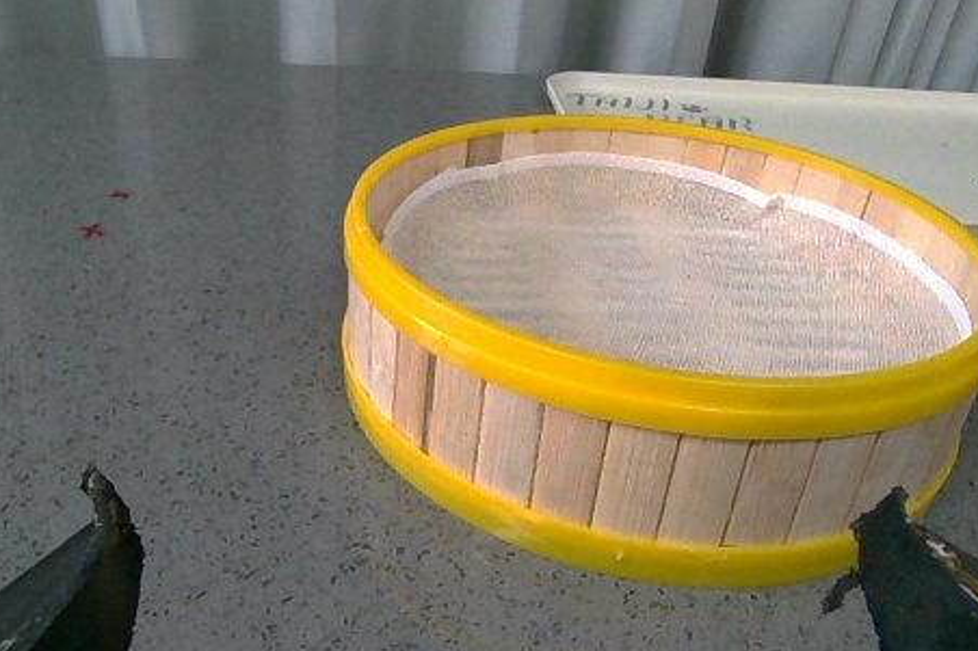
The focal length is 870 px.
From fingertips to the round wooden steamer basket at [604, 463], what's the distance in cm? A rough figure will do.
The round wooden steamer basket at [604, 463] is 13 centimetres away.
